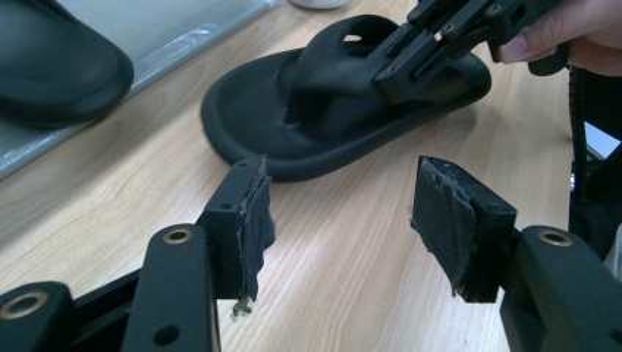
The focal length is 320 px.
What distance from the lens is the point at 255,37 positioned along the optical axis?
1.076ft

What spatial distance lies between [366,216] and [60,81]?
225 millimetres

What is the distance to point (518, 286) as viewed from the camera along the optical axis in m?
0.068

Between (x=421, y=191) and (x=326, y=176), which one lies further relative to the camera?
(x=326, y=176)

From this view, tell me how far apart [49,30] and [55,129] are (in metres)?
0.076

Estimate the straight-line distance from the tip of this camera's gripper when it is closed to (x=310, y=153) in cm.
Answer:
9.6

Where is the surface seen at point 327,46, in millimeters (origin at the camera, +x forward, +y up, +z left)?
(207, 84, -11)

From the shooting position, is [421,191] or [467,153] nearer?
[421,191]

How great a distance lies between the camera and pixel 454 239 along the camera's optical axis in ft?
0.269

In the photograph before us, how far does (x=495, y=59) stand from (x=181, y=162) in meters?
0.221

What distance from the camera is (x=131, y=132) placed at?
236 millimetres

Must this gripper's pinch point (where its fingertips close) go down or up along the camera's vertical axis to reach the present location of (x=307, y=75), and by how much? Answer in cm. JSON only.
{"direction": "up", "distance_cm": 6.6}

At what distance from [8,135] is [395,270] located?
0.273 metres

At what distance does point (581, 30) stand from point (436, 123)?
138mm

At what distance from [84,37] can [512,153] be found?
1.250ft

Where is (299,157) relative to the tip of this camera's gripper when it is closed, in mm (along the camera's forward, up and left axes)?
(89, 14, 17)

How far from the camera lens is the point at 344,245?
0.222 metres

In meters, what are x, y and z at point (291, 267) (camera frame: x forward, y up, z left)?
(0.206, -0.059, 0.013)

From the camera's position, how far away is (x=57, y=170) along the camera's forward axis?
20.9 centimetres

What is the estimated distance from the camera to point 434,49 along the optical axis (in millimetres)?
180

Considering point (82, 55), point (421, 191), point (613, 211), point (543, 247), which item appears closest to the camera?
point (543, 247)

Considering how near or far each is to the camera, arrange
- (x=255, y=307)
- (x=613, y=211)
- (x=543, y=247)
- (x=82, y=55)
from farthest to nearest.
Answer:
(x=613, y=211) → (x=82, y=55) → (x=255, y=307) → (x=543, y=247)

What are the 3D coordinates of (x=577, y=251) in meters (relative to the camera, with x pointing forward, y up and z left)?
(0.063, -0.015, -0.053)

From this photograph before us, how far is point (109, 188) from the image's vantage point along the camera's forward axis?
0.209 m

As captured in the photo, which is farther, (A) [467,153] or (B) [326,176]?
(A) [467,153]

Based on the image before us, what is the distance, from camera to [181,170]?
0.746 ft

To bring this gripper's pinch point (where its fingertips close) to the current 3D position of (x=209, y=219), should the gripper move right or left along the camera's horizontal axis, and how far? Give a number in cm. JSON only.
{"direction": "left", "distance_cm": 3.4}
